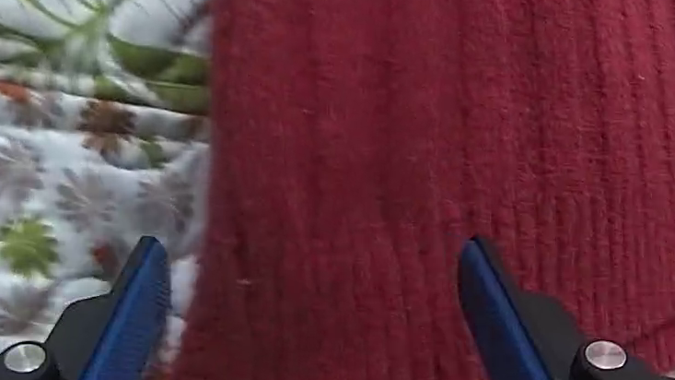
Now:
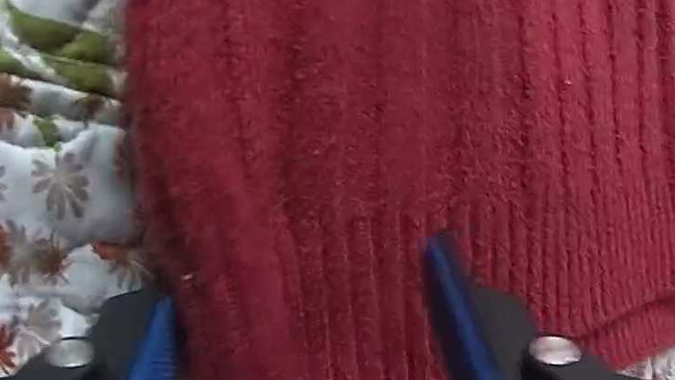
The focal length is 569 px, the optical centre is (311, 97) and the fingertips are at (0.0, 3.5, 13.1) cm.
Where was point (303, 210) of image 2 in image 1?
[401, 213]
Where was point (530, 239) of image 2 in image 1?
[612, 231]
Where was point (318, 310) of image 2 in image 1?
[414, 309]
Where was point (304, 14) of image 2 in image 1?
[392, 27]
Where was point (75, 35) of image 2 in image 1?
[175, 59]
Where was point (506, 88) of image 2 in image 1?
[583, 86]
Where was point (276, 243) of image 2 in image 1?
[353, 251]
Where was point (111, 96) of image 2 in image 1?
[210, 116]
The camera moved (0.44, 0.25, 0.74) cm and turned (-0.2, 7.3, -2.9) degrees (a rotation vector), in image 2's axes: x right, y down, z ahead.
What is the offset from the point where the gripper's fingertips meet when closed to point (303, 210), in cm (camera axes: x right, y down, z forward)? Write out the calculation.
Same point in image 1: (401, 213)
Lens distortion: too large to triangulate
Depth by eye ≈ 13.1 cm
Right of the camera = (x - centre x) · depth / focal length = (303 - 311) · 13.1 / 569 = -0.2 cm
Down from the camera = (y - centre y) · depth / focal length = (210 - 97) · 13.1 / 569 = 2.6 cm
From the fingertips = (right, down, depth) - fingertips = (-0.2, 2.6, 13.1) - (0.0, 3.5, 13.1) = (-0.2, -0.9, 0.0) cm
Between the fingers? yes
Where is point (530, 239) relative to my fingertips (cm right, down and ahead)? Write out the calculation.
Same point in image 1: (612, 231)
Lens distortion: too large to triangulate
Depth by eye ≈ 16.4 cm
Right of the camera ≈ 6.8 cm
Down from the camera ≈ 4.4 cm
From the fingertips = (right, down, depth) - fingertips = (6.8, 4.4, 16.4) - (0.0, 3.5, 13.1) = (6.8, 0.9, 3.3) cm
Between the fingers? no
